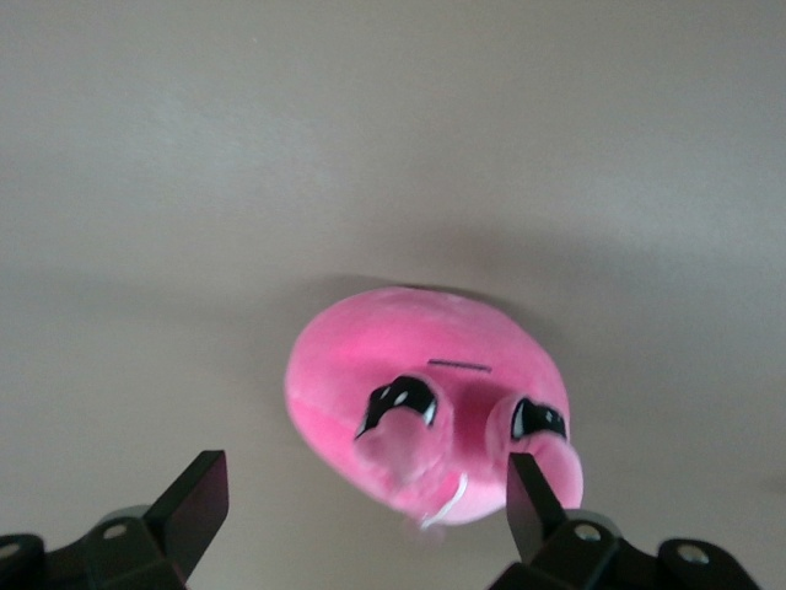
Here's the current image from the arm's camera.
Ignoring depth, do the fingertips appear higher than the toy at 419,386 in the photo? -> no
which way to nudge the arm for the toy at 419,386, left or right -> right
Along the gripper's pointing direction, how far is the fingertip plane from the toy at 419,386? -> about 7.6 cm
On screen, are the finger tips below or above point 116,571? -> above
